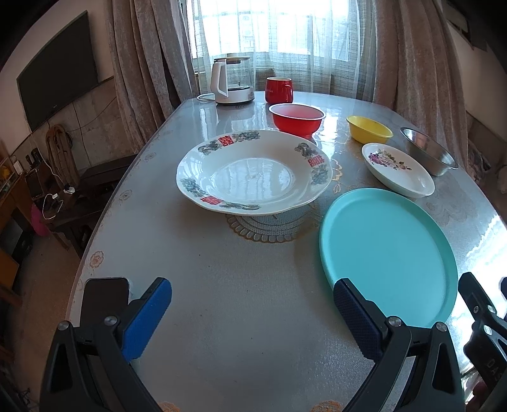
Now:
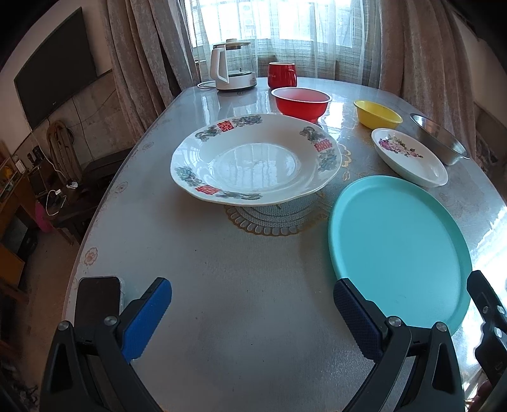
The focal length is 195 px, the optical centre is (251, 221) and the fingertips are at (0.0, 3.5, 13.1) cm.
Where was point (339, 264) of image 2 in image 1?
[330, 268]
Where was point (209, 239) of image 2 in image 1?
[212, 245]
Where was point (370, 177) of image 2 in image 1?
[360, 190]
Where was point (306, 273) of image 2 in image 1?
[300, 276]
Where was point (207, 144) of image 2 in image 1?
[208, 158]
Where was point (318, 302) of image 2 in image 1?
[311, 301]
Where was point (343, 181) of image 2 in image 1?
[334, 193]
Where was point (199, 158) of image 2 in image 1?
[201, 170]
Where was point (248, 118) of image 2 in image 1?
[247, 133]
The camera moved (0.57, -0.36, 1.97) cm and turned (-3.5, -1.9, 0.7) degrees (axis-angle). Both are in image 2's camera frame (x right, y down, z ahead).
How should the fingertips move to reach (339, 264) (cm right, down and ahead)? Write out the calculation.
In image 1: (330, 268)
Lens distortion: small
With the camera's turn undone = (330, 268) rotated by (3.5, 1.9, -0.7) degrees = (337, 255)
Disparity in y = 255 − 264 = -9 px, too small to triangulate
Estimated depth ≈ 14.1 cm
Right of the camera ≈ 7.0 cm
Down from the camera ≈ 3.4 cm
From the fingertips = (right, down, depth) − fingertips = (7.0, 3.4, 14.1) − (0.0, 3.5, 13.1) = (7.0, -0.1, 1.0) cm
If I closed now, would that point be between the fingertips? no
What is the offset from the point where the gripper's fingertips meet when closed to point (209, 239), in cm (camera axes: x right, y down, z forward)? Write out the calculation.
In image 1: (212, 245)
Lens distortion: small
With the camera's turn undone = (212, 245) rotated by (3.5, 1.9, -0.7) degrees = (219, 233)
Disparity in x = 219 − 209 = 10 px
Pixels from centre = 219 − 251 = -32 px
Depth = (focal length × move right − pixels from centre × move ahead) / disparity = (195 × 0.57 − (-32) × 1.97) / 10 = (111.15 − (-63.04)) / 10 = 174.19 / 10 = 17.4 cm
Right of the camera = (x − centre x) × depth / focal length = (209 − 251) × 17.4 / 195 = -3.7 cm
Down from the camera = (y − centre y) × depth / focal length = (239 − 221) × 17.4 / 195 = 1.6 cm
From the fingertips = (right, down, depth) − fingertips = (-3.7, 1.6, 17.4) − (0.0, 3.5, 13.1) = (-3.7, -1.9, 4.3) cm
If I closed now, would that point be between the fingertips? no
